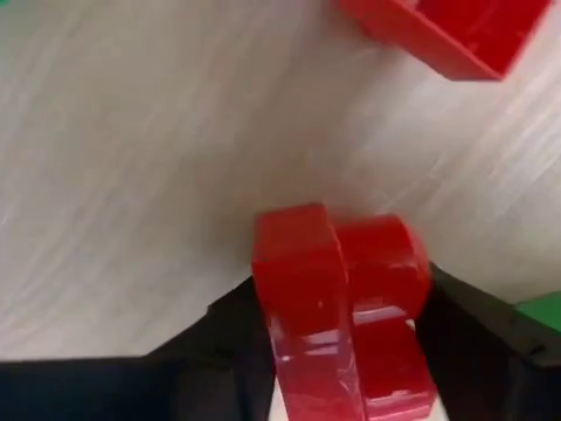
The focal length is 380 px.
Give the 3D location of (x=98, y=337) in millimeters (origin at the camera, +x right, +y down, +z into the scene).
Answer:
(-47, 33, 102)

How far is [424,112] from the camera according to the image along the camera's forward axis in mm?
82

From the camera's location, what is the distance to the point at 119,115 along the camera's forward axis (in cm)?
8.2

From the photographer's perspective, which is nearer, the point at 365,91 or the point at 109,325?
the point at 365,91

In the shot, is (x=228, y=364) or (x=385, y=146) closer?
(x=228, y=364)

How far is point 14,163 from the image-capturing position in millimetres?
86

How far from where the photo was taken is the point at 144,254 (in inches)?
3.69

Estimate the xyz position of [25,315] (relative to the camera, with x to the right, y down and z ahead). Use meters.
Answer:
(-0.064, 0.026, 0.099)

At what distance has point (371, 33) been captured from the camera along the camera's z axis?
0.08 m

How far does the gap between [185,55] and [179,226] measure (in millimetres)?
38

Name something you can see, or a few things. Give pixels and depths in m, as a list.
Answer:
- small red block (337, 306): 0.078 m

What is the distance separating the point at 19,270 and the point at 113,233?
25 millimetres

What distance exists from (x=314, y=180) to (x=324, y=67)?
0.081ft

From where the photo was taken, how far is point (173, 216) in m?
0.09

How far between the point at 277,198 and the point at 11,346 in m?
0.08

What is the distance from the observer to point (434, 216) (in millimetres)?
91

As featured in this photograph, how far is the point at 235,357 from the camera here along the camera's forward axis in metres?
0.06
